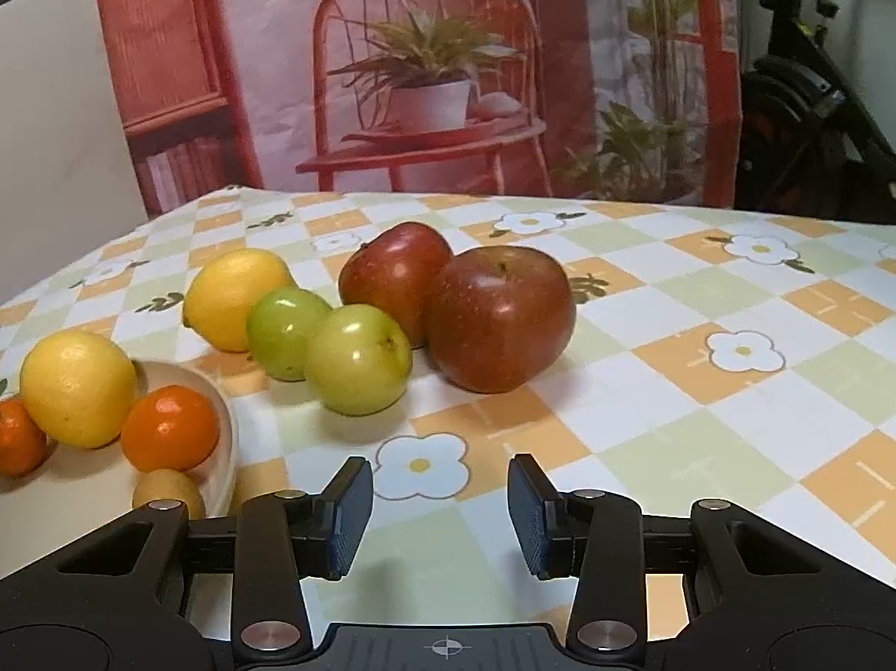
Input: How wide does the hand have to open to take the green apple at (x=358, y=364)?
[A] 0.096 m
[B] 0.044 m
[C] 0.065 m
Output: [B] 0.044 m
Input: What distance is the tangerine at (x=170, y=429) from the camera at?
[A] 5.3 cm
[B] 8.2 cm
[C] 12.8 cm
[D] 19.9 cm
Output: [D] 19.9 cm
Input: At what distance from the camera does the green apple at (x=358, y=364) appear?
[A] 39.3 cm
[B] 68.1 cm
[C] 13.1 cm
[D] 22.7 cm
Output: [D] 22.7 cm
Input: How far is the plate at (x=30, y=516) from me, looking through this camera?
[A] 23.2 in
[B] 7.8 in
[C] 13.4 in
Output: [B] 7.8 in
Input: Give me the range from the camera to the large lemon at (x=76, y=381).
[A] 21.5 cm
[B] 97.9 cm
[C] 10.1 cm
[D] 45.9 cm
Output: [A] 21.5 cm
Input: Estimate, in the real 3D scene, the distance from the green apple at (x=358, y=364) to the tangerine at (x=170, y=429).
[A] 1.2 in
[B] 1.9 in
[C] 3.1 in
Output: [C] 3.1 in
